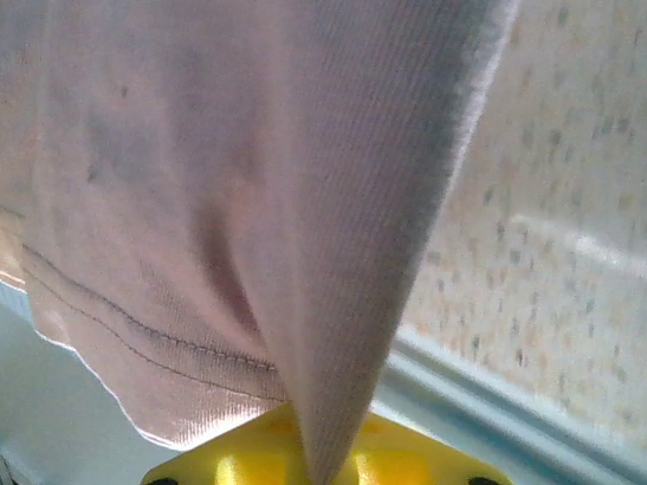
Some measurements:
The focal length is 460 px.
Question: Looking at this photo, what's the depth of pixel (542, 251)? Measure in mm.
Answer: The camera is 127mm from pixel (542, 251).

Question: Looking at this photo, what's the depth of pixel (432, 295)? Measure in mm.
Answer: The camera is 151mm from pixel (432, 295).

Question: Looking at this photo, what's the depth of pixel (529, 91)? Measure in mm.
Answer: The camera is 112mm from pixel (529, 91).

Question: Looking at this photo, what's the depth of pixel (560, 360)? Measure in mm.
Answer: The camera is 139mm from pixel (560, 360).

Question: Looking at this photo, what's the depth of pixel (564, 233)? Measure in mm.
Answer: The camera is 122mm from pixel (564, 233).

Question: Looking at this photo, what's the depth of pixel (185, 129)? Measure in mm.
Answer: The camera is 130mm from pixel (185, 129).

